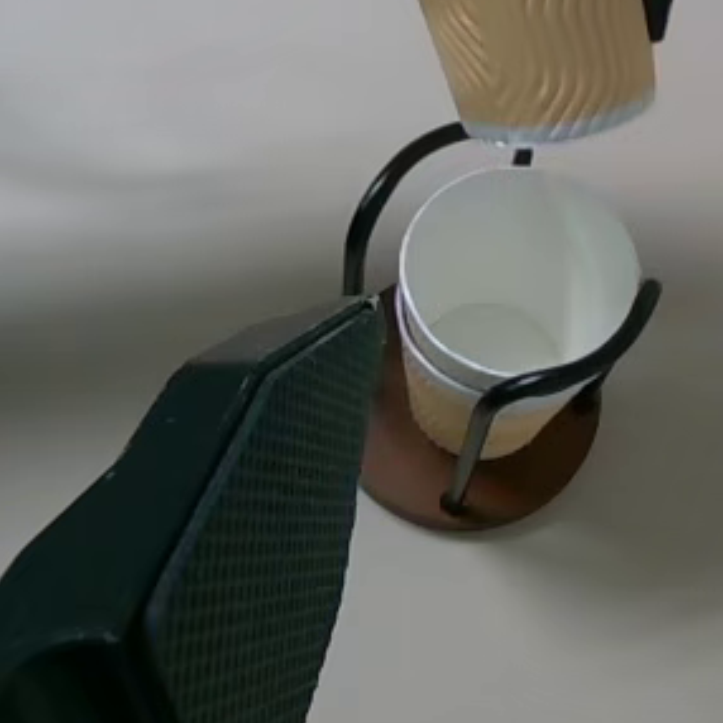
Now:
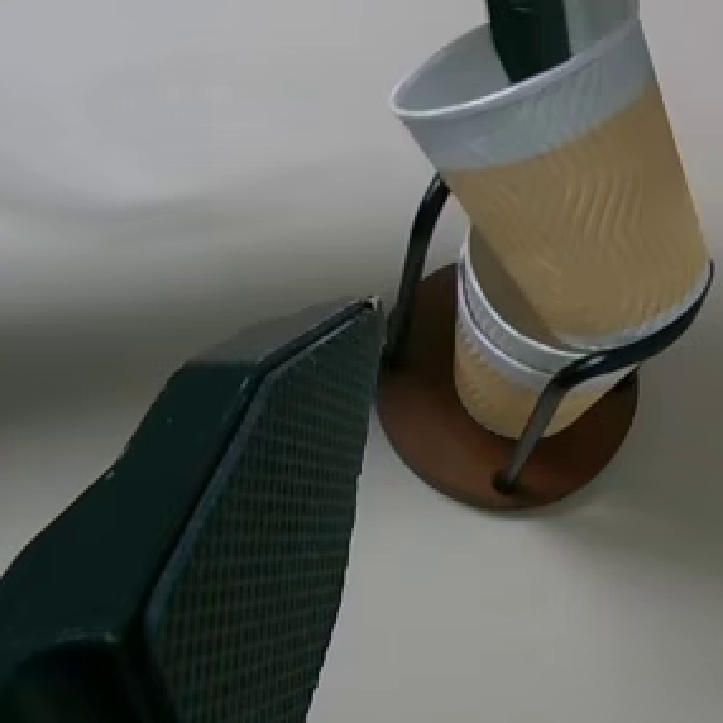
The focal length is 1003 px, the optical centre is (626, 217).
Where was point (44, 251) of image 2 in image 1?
[0, 252]
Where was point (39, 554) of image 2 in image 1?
on the gripper
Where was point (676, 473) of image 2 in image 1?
[638, 496]
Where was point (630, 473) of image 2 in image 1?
[590, 494]
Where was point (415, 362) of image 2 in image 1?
hidden
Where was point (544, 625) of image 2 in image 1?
[492, 650]
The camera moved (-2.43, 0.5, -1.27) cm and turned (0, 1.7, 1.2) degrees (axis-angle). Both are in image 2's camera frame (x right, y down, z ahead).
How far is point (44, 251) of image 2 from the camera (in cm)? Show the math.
Same point in image 1: (0, 252)
Lens distortion: too large to triangulate
Depth: about 38.4 cm
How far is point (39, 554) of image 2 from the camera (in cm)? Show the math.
Same point in image 1: it moves with the camera, so can't triangulate
Depth: about 6.2 cm
